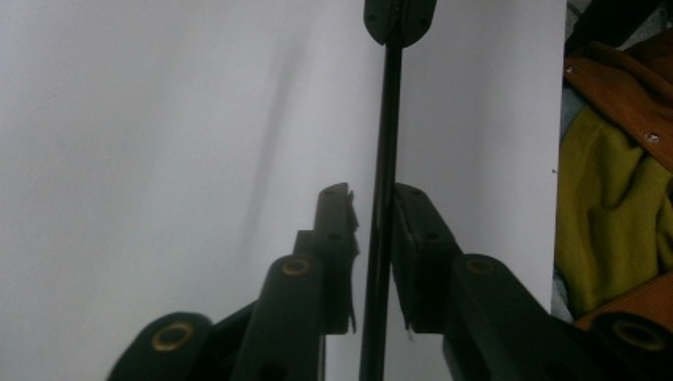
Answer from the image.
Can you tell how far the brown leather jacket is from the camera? 28.3 cm
